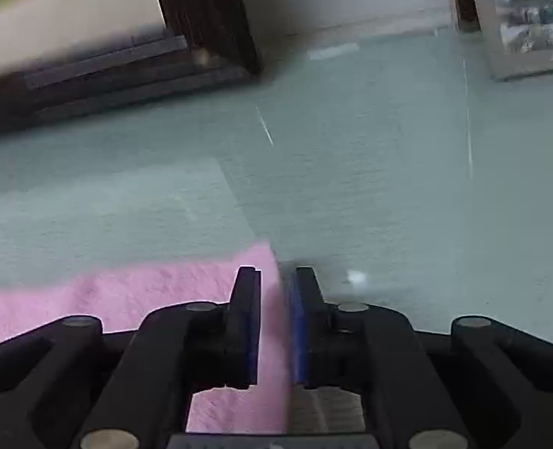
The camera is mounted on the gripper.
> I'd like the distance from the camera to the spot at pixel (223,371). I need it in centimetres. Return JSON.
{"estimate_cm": 9.6}
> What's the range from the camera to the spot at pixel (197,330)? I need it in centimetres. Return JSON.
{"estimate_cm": 9.8}
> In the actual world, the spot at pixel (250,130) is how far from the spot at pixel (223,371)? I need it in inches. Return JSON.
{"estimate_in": 8.5}
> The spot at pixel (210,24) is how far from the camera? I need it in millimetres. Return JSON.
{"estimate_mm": 313}
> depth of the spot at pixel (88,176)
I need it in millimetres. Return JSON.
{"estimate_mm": 310}
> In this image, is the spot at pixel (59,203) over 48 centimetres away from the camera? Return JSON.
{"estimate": false}
